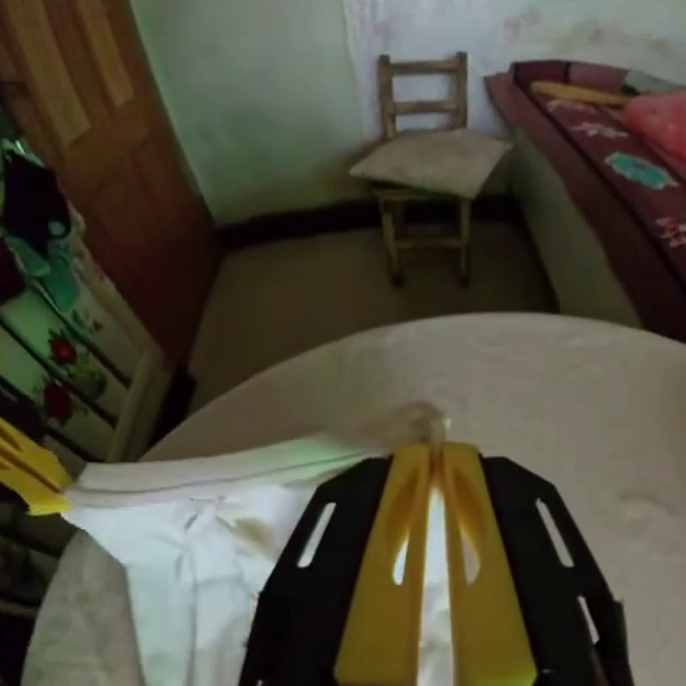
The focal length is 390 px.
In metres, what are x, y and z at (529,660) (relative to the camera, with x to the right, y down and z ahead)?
(0.029, 0.051, 0.044)

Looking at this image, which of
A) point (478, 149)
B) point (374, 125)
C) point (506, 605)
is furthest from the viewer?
point (374, 125)

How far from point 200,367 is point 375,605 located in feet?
5.503

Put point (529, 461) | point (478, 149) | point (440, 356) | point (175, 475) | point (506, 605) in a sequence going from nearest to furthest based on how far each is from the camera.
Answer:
point (506, 605), point (175, 475), point (529, 461), point (440, 356), point (478, 149)

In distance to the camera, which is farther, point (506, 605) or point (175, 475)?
point (175, 475)

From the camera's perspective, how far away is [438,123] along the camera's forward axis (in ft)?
5.057

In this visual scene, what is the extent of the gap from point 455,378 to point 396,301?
4.050 ft

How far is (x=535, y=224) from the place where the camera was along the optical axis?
4.620 feet

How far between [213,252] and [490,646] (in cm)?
218.0

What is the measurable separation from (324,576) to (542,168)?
1.448 meters

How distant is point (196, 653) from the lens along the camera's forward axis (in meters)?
0.246

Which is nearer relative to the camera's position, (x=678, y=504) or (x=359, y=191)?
(x=678, y=504)

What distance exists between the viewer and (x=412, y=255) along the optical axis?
1746 mm

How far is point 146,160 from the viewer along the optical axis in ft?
4.968

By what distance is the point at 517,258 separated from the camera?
1.595 m

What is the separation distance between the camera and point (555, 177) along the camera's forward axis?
3.524 feet

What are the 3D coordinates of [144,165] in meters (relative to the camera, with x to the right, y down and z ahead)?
(-0.817, -0.747, 1.500)

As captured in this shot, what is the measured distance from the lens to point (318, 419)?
1.212 ft

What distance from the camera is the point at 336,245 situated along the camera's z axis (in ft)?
6.401

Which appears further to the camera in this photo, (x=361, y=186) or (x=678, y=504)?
(x=361, y=186)

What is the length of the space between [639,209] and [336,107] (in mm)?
1365

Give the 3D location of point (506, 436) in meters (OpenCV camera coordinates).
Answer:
(0.141, 0.077, 0.313)

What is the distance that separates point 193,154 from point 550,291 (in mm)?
1736
